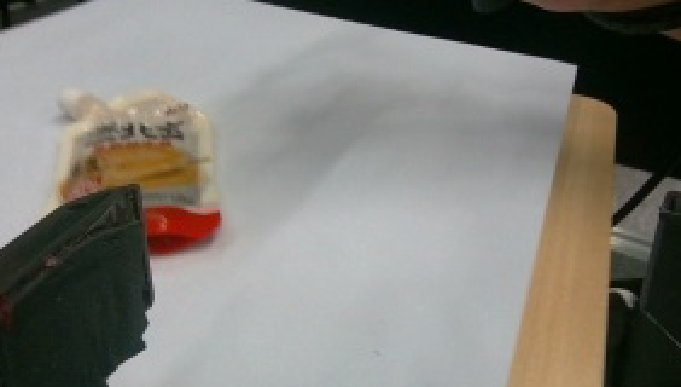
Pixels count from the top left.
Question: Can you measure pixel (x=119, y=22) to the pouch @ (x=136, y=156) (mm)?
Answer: Approx. 284 mm

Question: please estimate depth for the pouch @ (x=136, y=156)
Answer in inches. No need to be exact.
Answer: Approx. 12 in

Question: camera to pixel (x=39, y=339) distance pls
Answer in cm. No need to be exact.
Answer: Approx. 6 cm

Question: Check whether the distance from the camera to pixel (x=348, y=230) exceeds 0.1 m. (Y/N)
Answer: Y

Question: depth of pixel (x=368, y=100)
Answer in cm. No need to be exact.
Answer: Approx. 42 cm

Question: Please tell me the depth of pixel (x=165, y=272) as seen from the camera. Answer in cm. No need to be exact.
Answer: Approx. 26 cm

